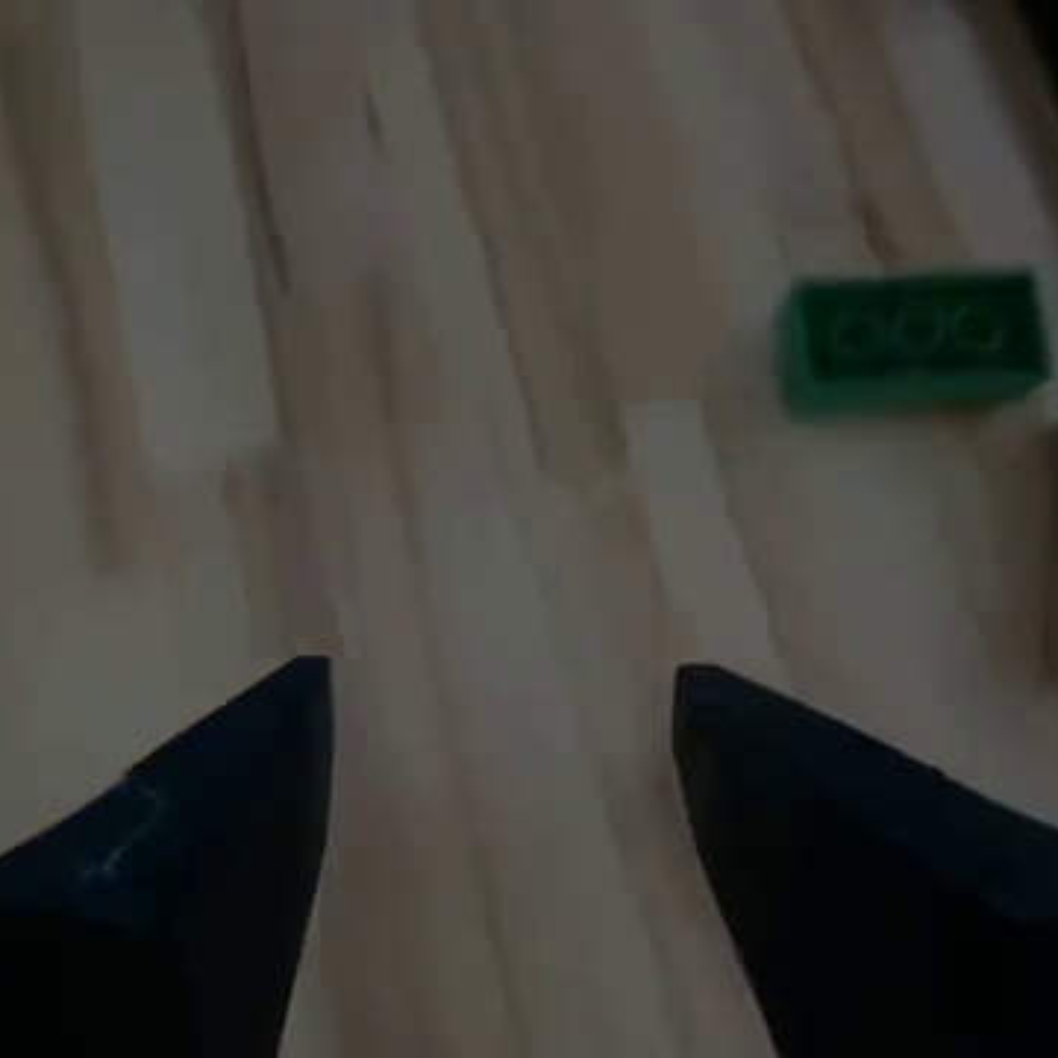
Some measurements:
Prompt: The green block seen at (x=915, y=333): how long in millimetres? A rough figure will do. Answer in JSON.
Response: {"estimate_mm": 68}

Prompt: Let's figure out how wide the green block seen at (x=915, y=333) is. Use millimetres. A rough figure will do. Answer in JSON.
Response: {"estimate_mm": 36}

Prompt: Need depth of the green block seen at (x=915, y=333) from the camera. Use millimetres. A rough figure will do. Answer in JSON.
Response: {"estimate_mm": 259}

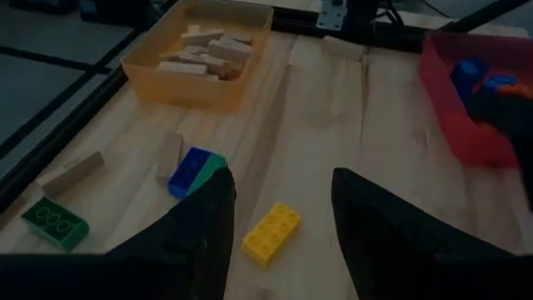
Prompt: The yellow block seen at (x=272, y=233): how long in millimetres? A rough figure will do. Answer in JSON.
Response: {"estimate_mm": 68}

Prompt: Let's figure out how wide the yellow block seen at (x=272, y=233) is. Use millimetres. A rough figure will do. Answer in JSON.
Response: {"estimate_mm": 35}

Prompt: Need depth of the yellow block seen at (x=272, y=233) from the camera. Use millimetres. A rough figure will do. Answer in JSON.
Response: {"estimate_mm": 354}

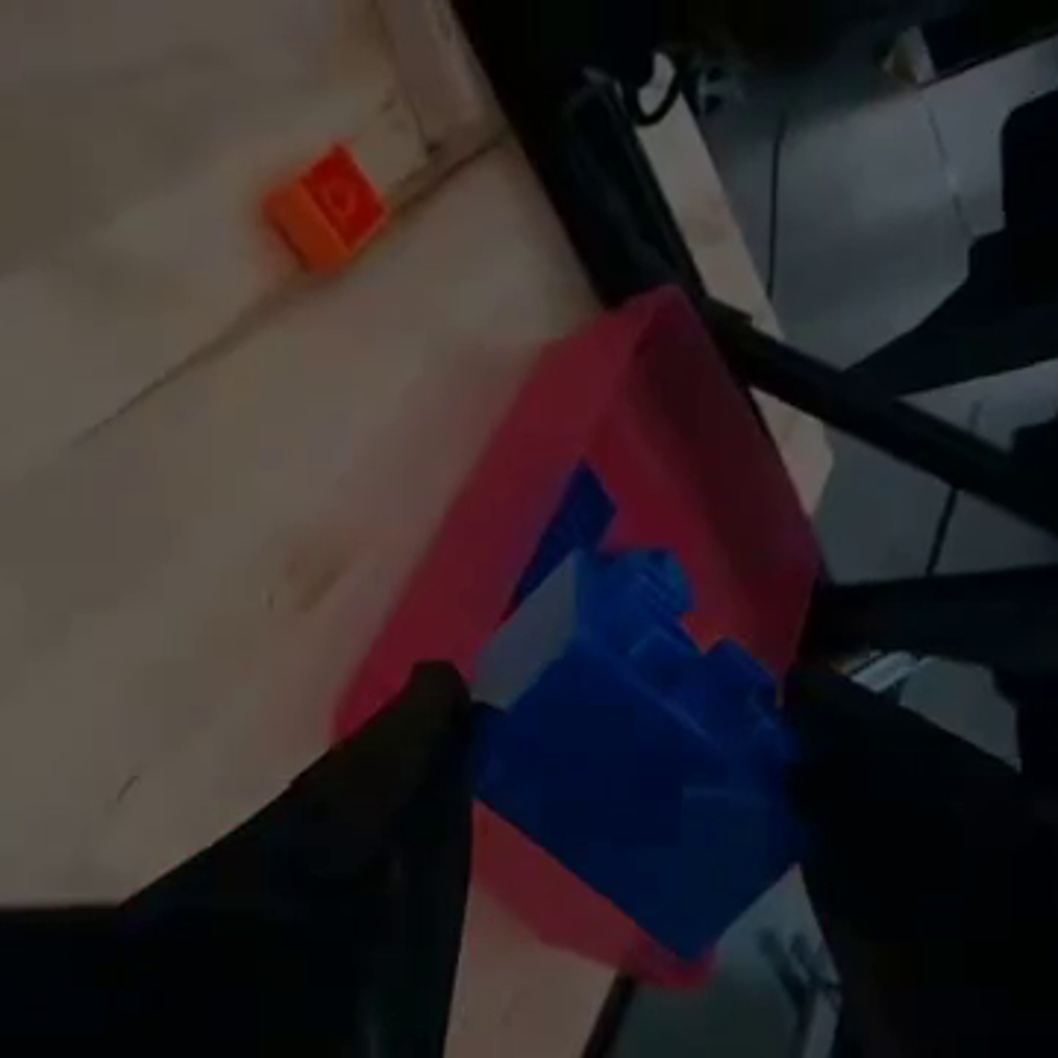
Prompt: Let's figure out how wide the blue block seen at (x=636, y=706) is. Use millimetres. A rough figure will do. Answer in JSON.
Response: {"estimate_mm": 38}

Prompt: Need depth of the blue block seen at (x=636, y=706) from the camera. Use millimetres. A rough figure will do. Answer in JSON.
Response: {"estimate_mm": 91}

